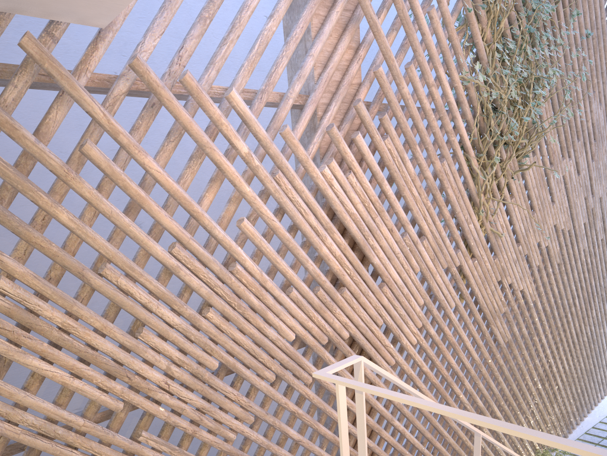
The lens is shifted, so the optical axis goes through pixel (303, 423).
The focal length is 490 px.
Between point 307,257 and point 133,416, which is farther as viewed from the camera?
point 133,416

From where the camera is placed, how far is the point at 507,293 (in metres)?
2.84

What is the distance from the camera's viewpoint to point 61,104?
1.07 metres

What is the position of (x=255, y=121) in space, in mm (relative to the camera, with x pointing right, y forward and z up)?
(-134, 1354, 840)

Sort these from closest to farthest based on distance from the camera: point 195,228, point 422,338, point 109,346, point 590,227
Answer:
point 109,346 → point 195,228 → point 422,338 → point 590,227

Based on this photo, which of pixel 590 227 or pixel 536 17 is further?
pixel 590 227

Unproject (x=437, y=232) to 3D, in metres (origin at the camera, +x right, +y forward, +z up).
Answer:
(0.59, 2.16, 0.85)

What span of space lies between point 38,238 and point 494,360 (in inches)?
105

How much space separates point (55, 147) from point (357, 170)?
165 cm

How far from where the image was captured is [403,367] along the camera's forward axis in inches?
86.7

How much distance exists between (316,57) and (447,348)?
149 cm

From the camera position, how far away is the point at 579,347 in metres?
4.36

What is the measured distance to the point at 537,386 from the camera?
3.60 metres

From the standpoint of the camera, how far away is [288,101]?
4.91ft

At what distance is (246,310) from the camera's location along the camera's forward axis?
148 centimetres

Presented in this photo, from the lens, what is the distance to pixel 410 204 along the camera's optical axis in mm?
1968

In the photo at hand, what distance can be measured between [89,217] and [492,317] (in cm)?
227

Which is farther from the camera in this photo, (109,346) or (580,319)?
(580,319)

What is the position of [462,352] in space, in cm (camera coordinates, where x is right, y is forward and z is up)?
(84, 257, 38)

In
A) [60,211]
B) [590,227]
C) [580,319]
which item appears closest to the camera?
[60,211]

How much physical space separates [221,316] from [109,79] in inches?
24.2

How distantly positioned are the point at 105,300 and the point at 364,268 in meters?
1.61

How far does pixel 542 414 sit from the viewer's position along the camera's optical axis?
12.6 ft
